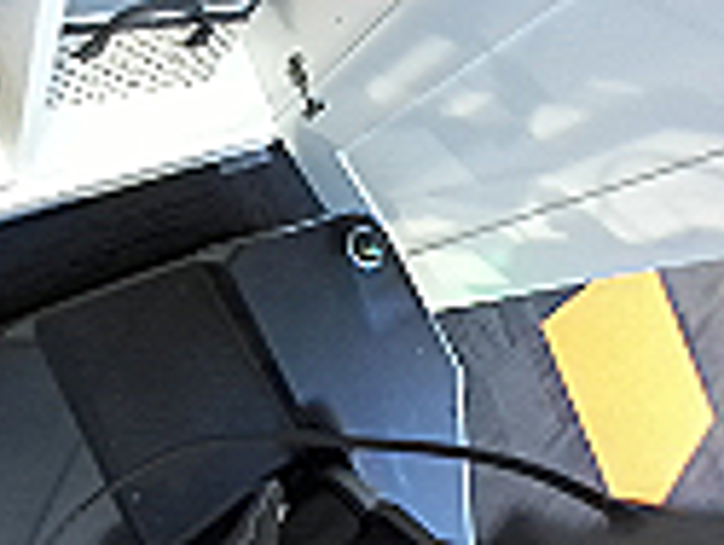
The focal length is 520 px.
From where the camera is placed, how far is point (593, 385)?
1407 millimetres

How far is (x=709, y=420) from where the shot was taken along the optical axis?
5.817 ft

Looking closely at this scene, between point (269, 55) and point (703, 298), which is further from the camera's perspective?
point (703, 298)

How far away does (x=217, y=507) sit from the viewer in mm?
492

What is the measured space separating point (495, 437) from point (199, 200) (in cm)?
80.4

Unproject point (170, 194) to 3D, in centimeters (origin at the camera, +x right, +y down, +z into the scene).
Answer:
(-30.4, -12.4, 81.6)

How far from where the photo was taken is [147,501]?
0.465 meters

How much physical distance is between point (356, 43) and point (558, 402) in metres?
1.010

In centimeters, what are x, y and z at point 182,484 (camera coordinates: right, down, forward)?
(-17.3, 20.3, 48.6)

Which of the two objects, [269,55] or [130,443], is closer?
[130,443]

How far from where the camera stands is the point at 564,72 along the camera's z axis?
21.28 inches

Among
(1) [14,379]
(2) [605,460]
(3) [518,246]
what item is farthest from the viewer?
(2) [605,460]

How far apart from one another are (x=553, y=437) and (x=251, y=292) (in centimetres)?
99.4

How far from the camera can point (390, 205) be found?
0.807 meters

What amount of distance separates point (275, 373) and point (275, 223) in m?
0.413

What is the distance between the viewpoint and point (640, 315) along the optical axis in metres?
1.610

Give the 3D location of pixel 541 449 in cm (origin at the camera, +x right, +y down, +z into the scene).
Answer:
(42.6, 42.1, 124.0)

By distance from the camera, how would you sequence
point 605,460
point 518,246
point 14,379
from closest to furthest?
1. point 14,379
2. point 518,246
3. point 605,460

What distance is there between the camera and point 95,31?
0.555 metres

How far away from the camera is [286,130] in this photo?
0.875m

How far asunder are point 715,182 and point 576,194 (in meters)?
0.133

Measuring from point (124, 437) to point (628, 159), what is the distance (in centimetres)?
57.0
